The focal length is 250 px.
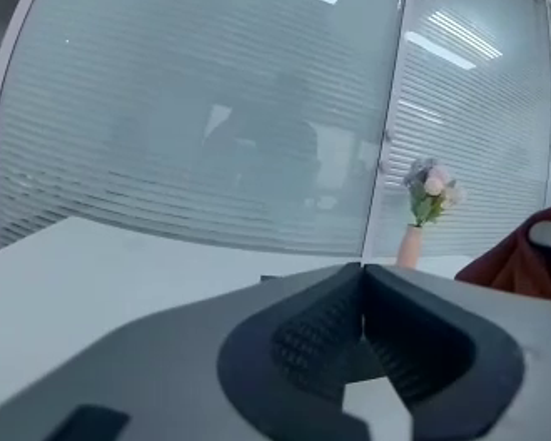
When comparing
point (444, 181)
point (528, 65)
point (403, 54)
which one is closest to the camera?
point (444, 181)

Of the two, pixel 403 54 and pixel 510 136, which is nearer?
pixel 403 54

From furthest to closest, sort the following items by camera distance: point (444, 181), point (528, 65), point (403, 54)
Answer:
point (528, 65), point (403, 54), point (444, 181)

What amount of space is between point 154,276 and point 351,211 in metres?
0.505

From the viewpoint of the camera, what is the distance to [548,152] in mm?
815

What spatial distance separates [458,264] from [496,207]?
38.8cm

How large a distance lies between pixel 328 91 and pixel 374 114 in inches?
6.26

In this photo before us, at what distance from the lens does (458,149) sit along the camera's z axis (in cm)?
71.1

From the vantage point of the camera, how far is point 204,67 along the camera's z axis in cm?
57.2

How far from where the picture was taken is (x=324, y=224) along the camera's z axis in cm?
71.5

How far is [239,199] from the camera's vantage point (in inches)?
26.40

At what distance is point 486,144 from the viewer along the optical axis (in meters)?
0.728

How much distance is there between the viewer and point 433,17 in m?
0.565

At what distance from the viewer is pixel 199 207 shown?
0.664m

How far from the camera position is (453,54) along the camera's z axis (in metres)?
0.610

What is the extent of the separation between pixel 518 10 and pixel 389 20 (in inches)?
38.21

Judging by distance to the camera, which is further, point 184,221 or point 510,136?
point 510,136

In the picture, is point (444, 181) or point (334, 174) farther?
point (334, 174)

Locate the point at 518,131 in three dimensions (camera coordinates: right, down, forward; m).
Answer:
(1.088, -0.341, 0.741)

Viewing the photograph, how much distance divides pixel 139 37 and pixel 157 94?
0.159m

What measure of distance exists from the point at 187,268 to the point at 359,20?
78.7 centimetres

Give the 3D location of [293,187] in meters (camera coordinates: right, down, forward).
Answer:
(0.044, -0.084, 0.678)

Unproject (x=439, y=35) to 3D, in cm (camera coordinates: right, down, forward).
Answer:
(55.1, -63.6, 58.7)
